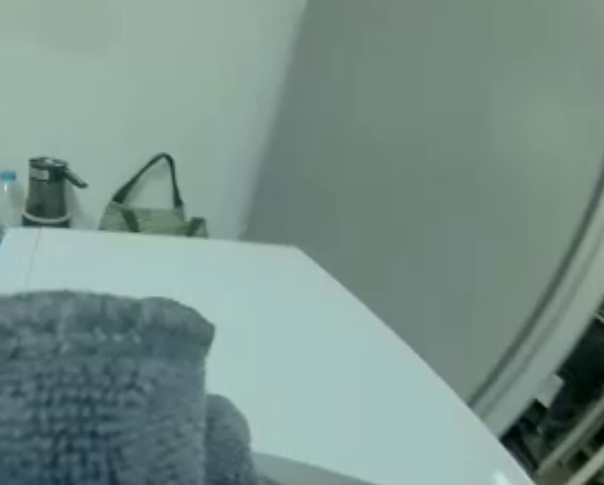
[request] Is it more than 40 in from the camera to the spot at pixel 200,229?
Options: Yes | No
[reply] No
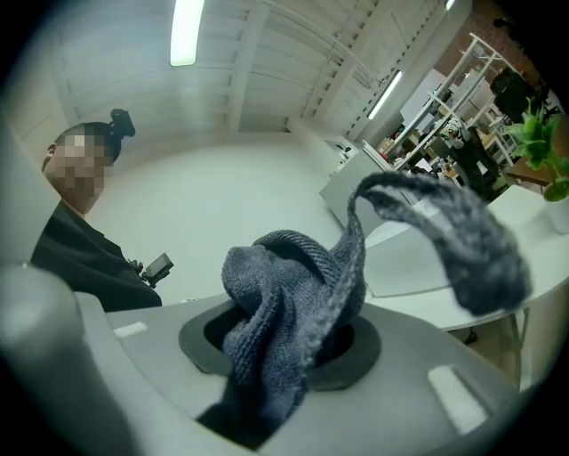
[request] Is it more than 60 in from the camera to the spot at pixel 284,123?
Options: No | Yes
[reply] Yes
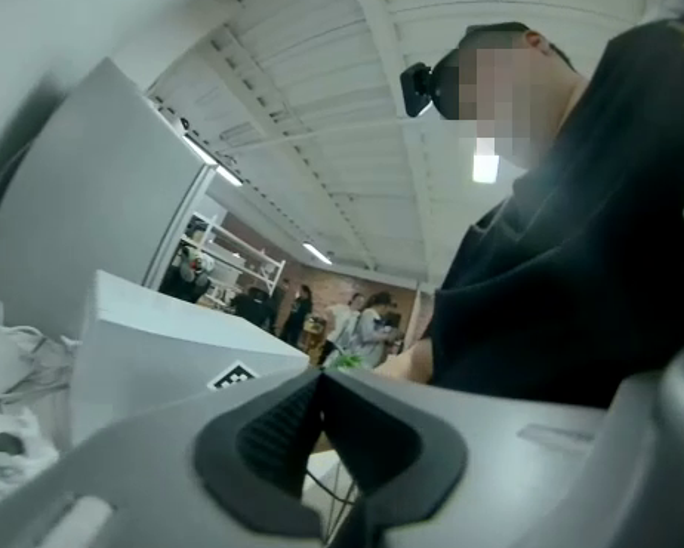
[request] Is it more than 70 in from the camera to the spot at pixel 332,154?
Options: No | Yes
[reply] Yes
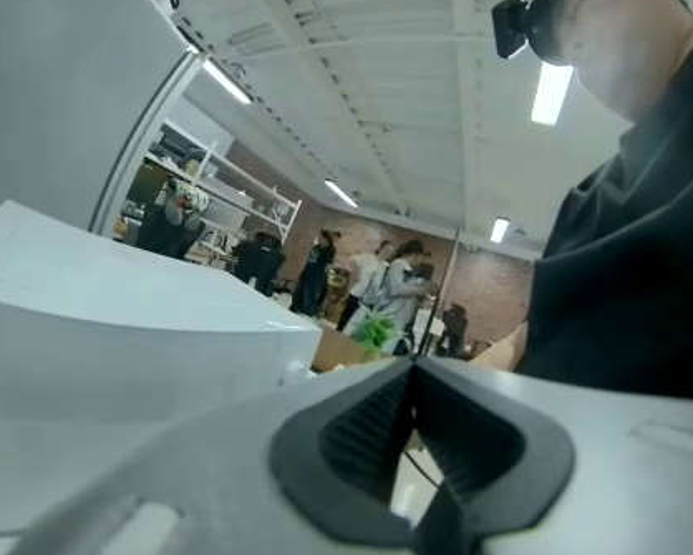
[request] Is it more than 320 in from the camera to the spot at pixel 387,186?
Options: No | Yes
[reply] No
